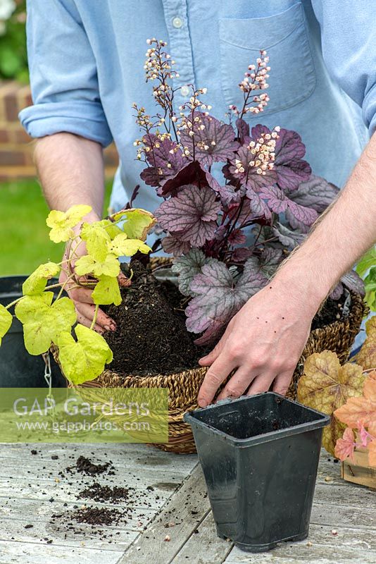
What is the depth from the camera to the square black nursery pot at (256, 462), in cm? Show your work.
Edge pixels: (257, 394), (256, 551)
True size across the view ≈ 18.0 cm
Size in the image = √((257 − 256)² + (551 − 394)²) = 157 px
Focal length ≈ 1980 px
Depth = focal length × true size ÷ size in the image = 1980 × 18.0 ÷ 157 = 227.0 cm
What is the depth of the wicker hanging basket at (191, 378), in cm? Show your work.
Edge pixels: (104, 310), (368, 310)
True size across the view ≈ 32.4 cm
Size in the image = 368 − 104 = 264 px
Depth = focal length × true size ÷ size in the image = 1980 × 32.4 ÷ 264 = 243.0 cm
